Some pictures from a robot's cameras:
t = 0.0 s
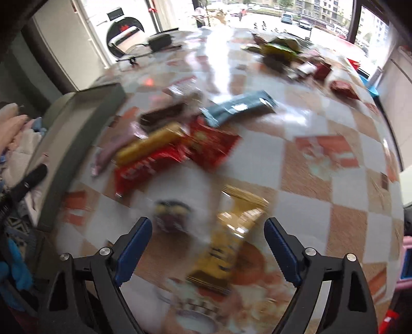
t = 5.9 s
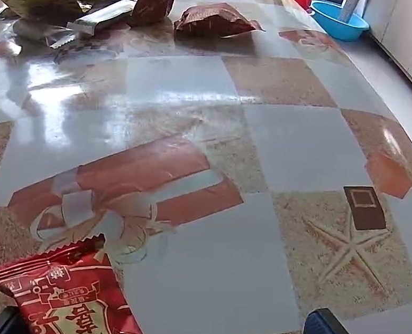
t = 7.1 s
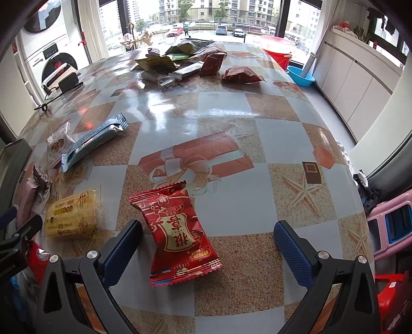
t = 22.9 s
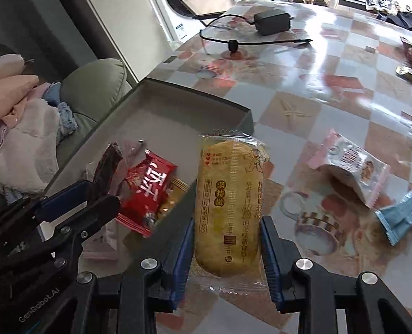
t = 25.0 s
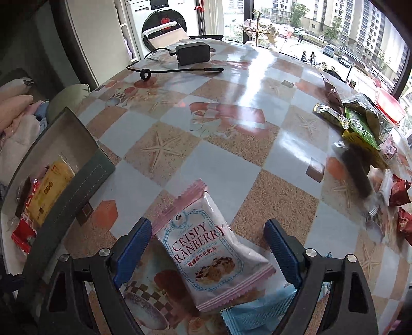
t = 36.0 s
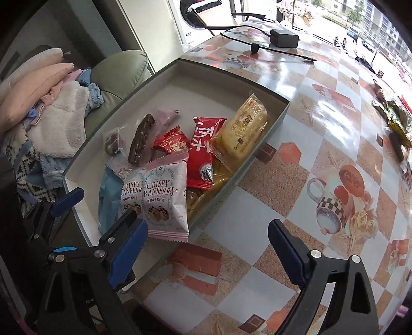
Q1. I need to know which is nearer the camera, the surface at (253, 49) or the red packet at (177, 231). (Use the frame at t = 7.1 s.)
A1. red packet at (177, 231)

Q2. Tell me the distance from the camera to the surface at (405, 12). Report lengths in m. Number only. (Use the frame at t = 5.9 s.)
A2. 1.300

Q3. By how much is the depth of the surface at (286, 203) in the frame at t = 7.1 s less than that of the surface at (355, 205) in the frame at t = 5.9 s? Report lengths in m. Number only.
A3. 0.028

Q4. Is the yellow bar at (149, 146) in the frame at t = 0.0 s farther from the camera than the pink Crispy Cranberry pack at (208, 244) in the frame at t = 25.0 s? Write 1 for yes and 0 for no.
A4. 1

